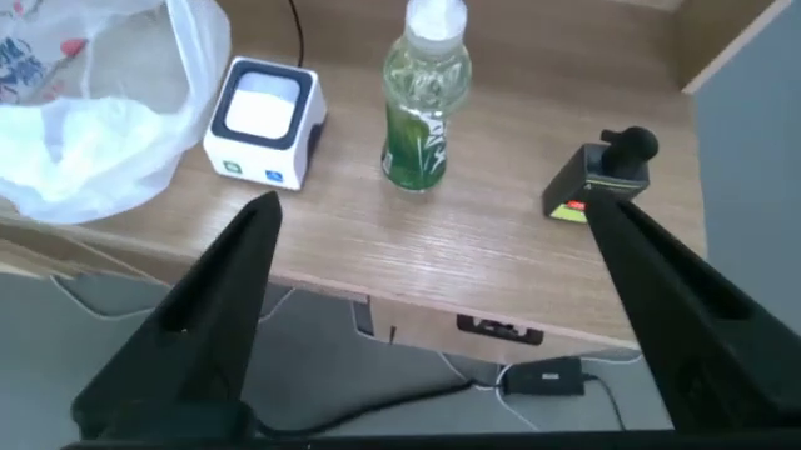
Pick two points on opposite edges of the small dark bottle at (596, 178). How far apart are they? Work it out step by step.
Physical size ≈ 13.2 cm
Edges: (546, 214), (655, 138)
Size in the image = √((655 - 546)² + (214 - 138)²) = 133 px
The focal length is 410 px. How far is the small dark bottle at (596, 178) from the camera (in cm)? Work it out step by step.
Depth = focal length · physical size / size in the image = 410 · 13.2 / 133 = 40.7 cm
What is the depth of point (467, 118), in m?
0.502
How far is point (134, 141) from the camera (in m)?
0.360
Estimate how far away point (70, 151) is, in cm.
33.2
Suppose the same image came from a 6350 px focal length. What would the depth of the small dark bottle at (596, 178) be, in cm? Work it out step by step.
Depth = focal length · physical size / size in the image = 6350 · 13.2 / 133 = 630.2 cm
